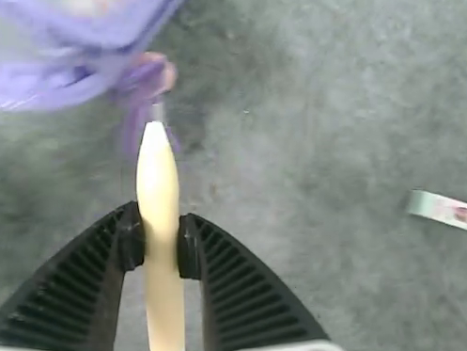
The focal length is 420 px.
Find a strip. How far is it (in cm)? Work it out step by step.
Position in the image: (444, 209)
Opposite edges: (443, 223), (451, 198)
Span in the image = √((451 - 443)² + (223 - 198)²) = 26 px
Physical span ≈ 1.8 cm
Depth = focal length × physical span / span in the image = 420 × 1.8 / 26 = 29.1 cm
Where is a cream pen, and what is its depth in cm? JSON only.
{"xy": [160, 209], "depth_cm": 11.7}
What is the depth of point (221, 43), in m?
0.289
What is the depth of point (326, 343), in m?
0.079
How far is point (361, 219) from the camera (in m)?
0.289
